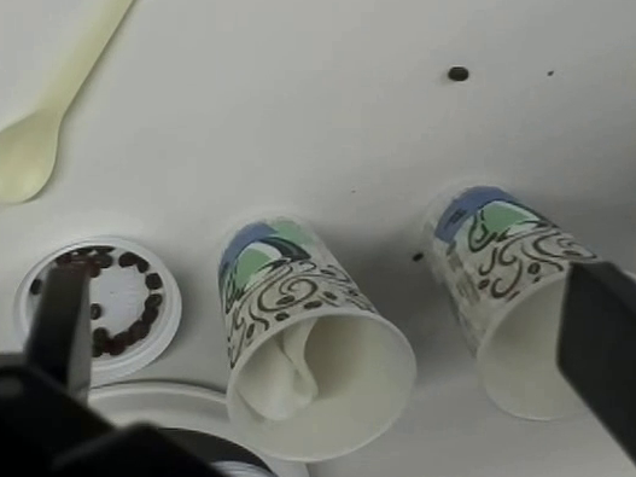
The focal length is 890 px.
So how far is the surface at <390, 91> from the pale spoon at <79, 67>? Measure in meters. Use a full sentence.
The distance from the surface at <390, 91> to the pale spoon at <79, 67> is 0.162 meters.
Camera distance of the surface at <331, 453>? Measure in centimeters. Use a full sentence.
Relative to the camera, the surface at <331, 453> sits at a depth of 43.6 centimeters.
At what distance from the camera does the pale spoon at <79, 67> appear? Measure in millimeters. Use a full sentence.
The distance between the lens and the pale spoon at <79, 67> is 408 millimeters.
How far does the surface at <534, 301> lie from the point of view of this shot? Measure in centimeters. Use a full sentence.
From the viewpoint of this photo, the surface at <534, 301> is 43.6 centimeters away.
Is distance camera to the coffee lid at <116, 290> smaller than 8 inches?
no
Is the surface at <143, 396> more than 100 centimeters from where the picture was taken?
no
